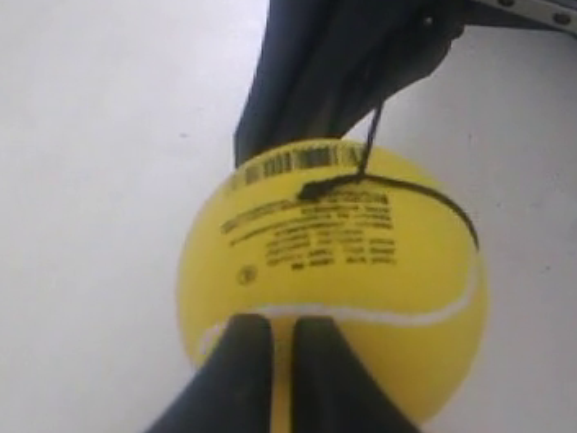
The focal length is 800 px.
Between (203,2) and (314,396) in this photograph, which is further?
(203,2)

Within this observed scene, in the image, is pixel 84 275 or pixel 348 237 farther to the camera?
pixel 84 275

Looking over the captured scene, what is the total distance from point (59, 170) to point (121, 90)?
7.1cm

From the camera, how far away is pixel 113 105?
0.41 meters

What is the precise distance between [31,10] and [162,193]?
0.559 feet

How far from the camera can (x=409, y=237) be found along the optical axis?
0.13 meters

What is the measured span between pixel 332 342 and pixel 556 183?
0.35 meters

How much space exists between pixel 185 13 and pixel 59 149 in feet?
0.50

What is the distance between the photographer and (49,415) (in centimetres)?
27.9

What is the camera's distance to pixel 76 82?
16.57 inches

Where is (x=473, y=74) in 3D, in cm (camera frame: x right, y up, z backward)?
(11.5, 8.9, -49.8)

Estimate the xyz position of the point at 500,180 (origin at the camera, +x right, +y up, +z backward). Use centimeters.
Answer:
(11.1, 1.9, -42.1)

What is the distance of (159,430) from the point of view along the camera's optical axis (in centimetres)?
8.3

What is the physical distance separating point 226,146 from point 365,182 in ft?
0.89

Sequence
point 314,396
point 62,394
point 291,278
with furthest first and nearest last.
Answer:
point 62,394 → point 291,278 → point 314,396

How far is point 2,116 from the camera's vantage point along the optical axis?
39.1 cm

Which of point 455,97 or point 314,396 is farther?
point 455,97

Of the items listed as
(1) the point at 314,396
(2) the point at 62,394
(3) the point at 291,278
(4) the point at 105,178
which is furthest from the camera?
(4) the point at 105,178

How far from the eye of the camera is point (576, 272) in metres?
0.38

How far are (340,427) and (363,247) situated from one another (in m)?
0.05

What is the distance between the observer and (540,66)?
0.52 meters

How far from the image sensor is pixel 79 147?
384 millimetres

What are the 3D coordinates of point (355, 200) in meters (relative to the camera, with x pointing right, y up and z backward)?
(0.011, 0.003, -0.136)
